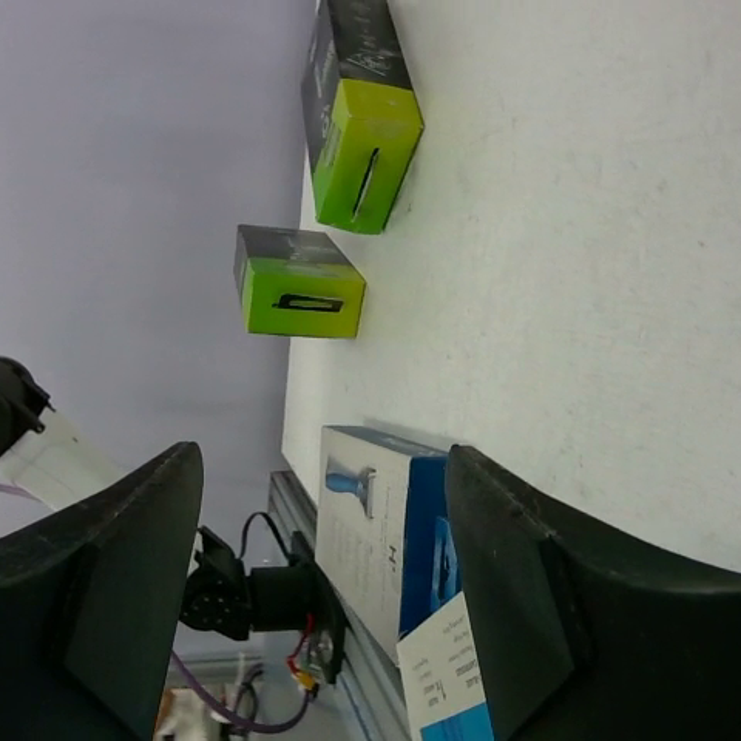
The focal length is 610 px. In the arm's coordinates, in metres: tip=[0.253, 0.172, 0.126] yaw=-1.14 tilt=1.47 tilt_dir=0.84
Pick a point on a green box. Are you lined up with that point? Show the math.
Green box: at (301, 289)
Going straight down, the gripper lands at: (721, 461)
Gap right in the image ≈ -0.318 m
Gap up in the image ≈ 0.182 m
Image right, in the arm's axes = (cos(yaw), sin(yaw)) = (cos(-1.14), sin(-1.14)) = (0.418, -0.909)
Image up, in the arm's axes = (-sin(yaw), cos(yaw)) = (0.909, 0.418)
Move = gap right × image right + gap up × image up = -0.318 × (0.418, -0.909) + 0.182 × (0.909, 0.418) = (0.033, 0.365) m
New position = tip + move = (0.253, 0.172) + (0.033, 0.365) = (0.286, 0.537) m
Length of the move = √(0.033² + 0.365²) = 0.366 m
Lined up (within 0.02 m)? 0.366 ≥ 0.02, so no
